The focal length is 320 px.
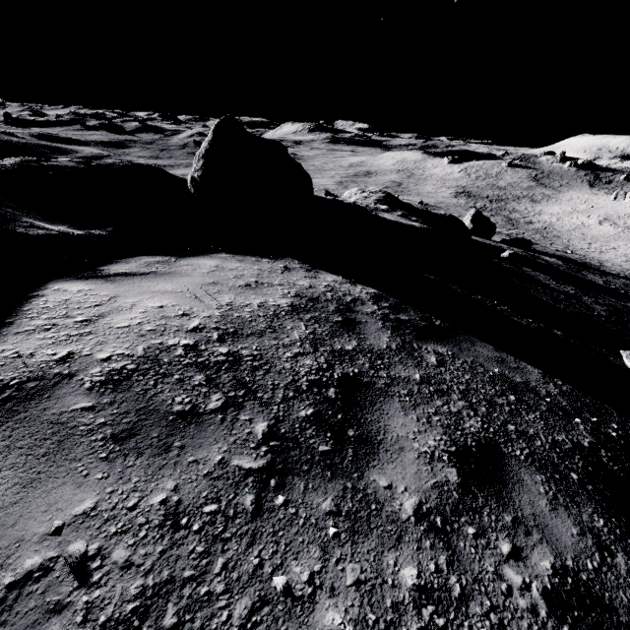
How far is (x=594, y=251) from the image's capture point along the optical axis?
4453cm

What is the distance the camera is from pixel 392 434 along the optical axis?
229 centimetres

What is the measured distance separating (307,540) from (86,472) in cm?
107

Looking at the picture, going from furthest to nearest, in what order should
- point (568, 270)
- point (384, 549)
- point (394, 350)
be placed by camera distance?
point (568, 270)
point (394, 350)
point (384, 549)

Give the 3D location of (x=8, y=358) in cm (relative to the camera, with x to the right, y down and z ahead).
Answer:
(-195, 28, 200)

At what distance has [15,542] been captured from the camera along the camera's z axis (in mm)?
1162

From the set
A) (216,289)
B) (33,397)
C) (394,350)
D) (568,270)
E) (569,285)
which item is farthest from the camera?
(568,270)

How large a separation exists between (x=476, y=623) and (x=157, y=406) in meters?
1.91

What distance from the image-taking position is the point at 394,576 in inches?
56.4

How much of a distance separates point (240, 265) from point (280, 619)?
459 centimetres

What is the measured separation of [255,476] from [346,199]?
81.0ft

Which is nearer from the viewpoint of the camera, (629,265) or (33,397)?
(33,397)

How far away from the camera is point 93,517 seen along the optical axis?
130 cm

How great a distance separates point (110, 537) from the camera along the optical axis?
4.13ft

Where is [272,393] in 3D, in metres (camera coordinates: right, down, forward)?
(-0.31, 0.57, 2.31)

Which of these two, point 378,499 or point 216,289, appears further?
point 216,289

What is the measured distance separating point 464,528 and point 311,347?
1797 millimetres

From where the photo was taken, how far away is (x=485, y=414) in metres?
2.89

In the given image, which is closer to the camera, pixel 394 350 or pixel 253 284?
pixel 394 350

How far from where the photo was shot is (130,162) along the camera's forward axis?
830 centimetres

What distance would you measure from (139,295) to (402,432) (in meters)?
2.83

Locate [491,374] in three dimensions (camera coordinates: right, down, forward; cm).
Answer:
(202, 68, 361)

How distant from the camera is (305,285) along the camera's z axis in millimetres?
4836
